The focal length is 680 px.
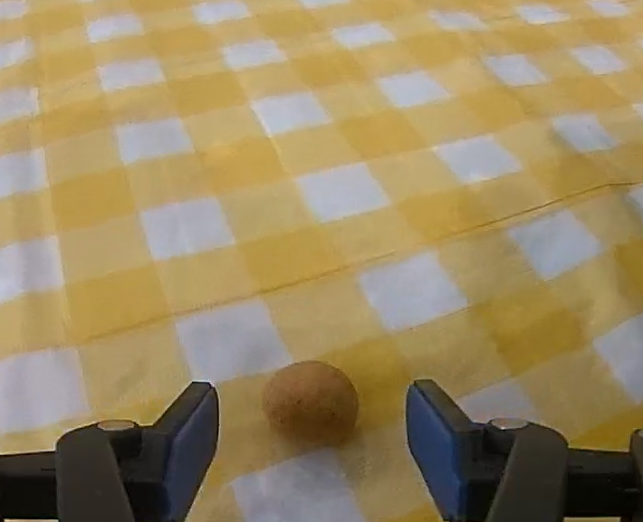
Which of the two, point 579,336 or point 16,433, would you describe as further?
point 579,336

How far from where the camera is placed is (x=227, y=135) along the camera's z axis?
0.938 feet

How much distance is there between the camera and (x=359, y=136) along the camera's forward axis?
29.0 centimetres

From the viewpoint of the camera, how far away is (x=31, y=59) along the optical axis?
1.078 feet

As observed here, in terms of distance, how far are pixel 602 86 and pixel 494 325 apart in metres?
0.185

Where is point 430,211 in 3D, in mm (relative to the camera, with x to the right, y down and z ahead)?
(42, -19, 258)

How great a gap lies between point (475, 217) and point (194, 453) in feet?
0.552

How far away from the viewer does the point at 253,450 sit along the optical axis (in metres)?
0.186

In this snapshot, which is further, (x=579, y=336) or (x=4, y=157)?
(x=4, y=157)

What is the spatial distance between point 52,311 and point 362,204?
122mm

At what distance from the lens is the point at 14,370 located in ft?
0.649

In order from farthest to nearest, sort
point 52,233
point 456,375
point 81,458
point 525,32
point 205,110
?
point 525,32
point 205,110
point 52,233
point 456,375
point 81,458

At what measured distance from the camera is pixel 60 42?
33.9 cm

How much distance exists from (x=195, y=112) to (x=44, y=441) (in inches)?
6.61

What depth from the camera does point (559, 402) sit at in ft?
0.658

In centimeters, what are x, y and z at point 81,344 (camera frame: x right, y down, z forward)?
(-7.7, 2.7, 20.7)

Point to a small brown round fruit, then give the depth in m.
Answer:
(310,401), 0.180 m

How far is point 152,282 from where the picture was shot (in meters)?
0.227

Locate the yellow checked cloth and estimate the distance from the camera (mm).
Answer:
(127,175), 265 mm
